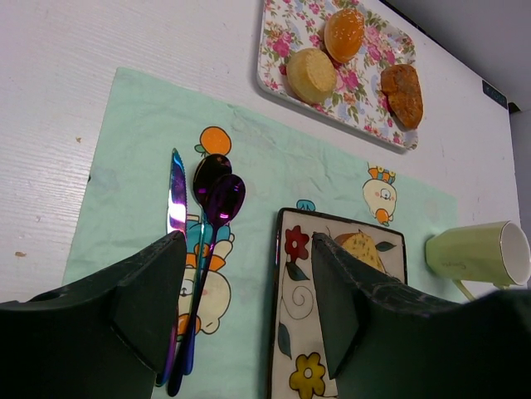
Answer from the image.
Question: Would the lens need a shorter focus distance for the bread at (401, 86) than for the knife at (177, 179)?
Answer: No.

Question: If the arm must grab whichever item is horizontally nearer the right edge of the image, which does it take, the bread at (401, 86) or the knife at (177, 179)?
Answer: The bread.

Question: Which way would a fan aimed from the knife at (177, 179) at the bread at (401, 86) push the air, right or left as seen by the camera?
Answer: Right.

